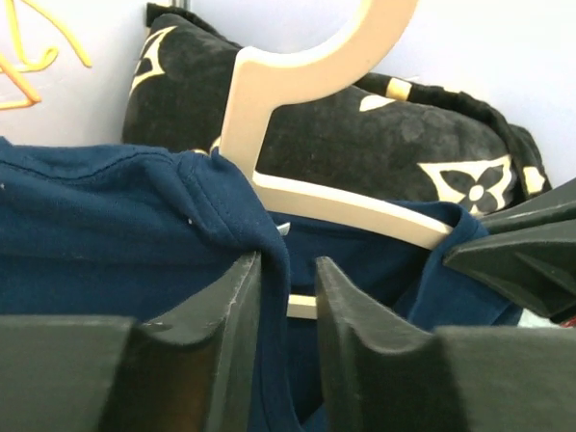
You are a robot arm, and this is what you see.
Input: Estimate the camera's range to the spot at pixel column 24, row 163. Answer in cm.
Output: around 12.6 centimetres
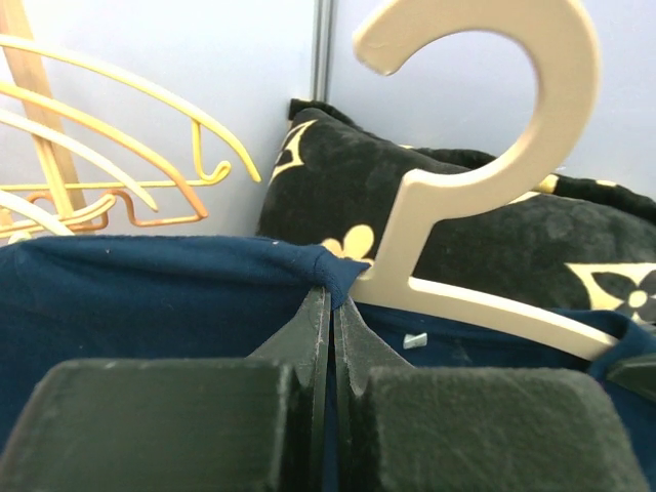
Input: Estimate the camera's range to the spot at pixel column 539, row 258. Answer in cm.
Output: around 46.1 centimetres
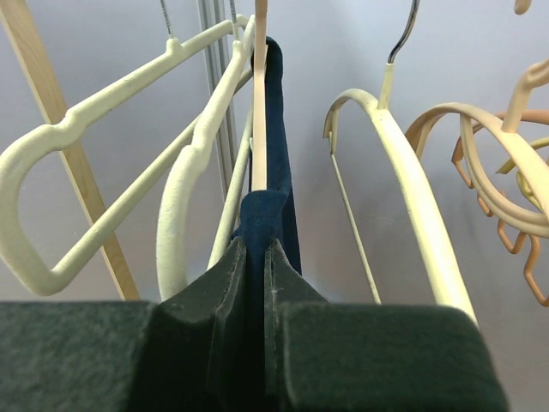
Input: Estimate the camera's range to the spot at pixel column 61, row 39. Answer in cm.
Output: around 43.4 centimetres
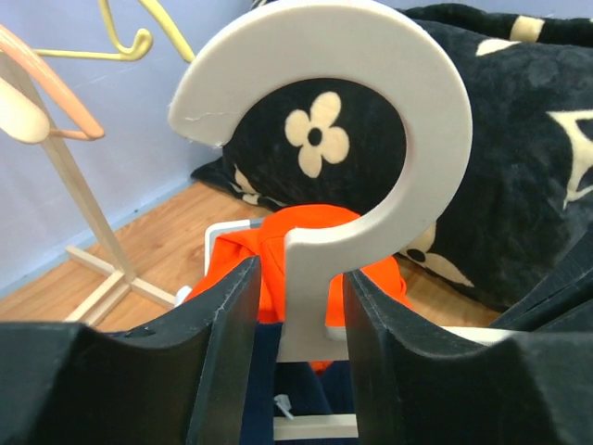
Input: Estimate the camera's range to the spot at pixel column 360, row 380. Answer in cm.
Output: around 9.4 centimetres
